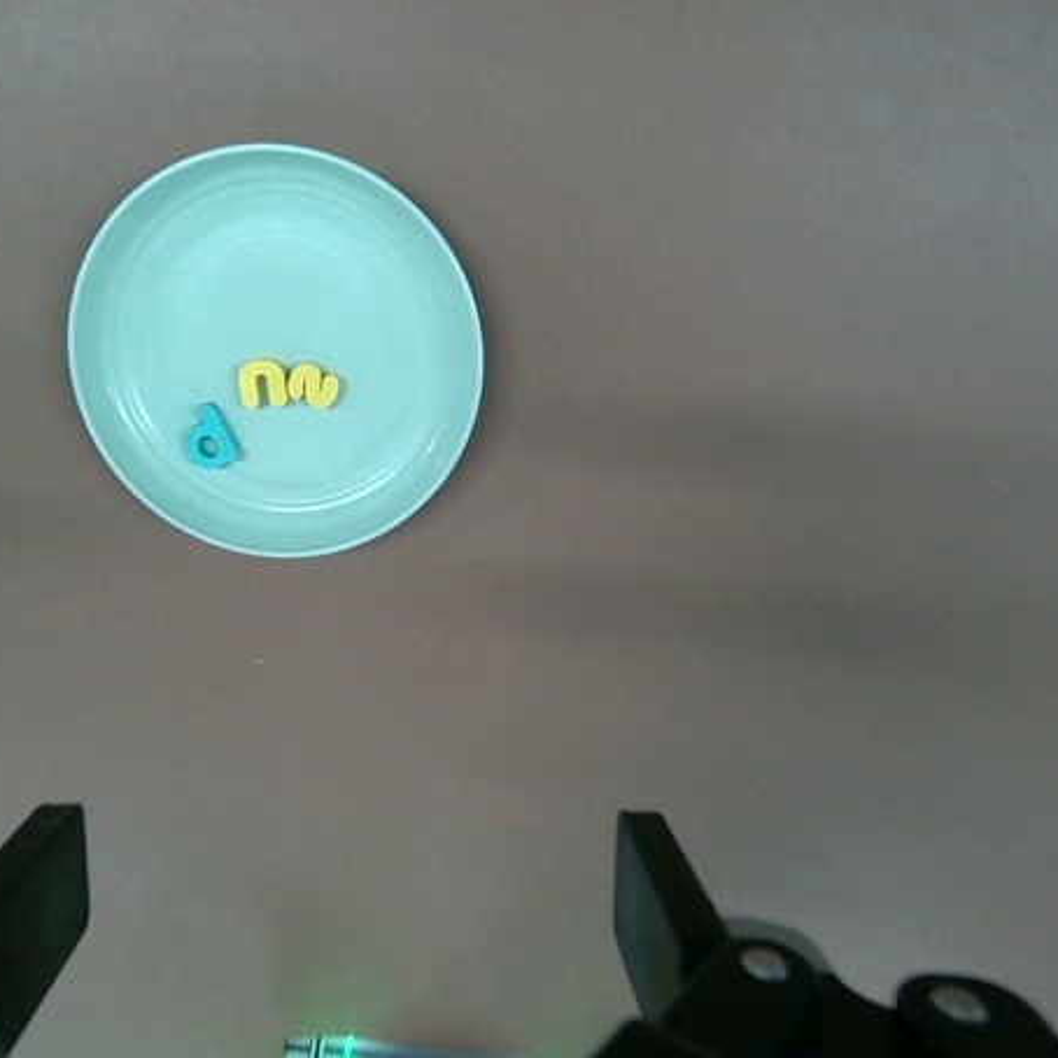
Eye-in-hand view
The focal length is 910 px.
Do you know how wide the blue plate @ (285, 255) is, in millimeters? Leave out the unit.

196

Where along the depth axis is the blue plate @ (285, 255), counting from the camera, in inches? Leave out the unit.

17.0

